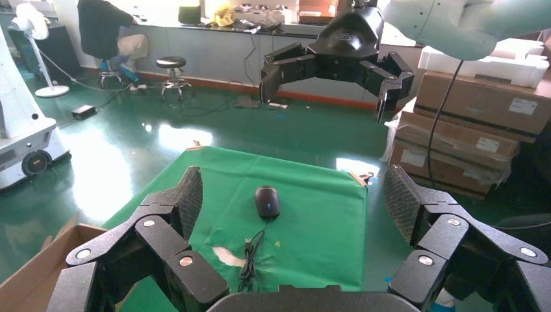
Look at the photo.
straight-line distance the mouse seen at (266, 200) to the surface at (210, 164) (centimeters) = 25
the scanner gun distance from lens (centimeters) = scanner gun not visible
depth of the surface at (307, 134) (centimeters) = 235
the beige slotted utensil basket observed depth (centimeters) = not visible
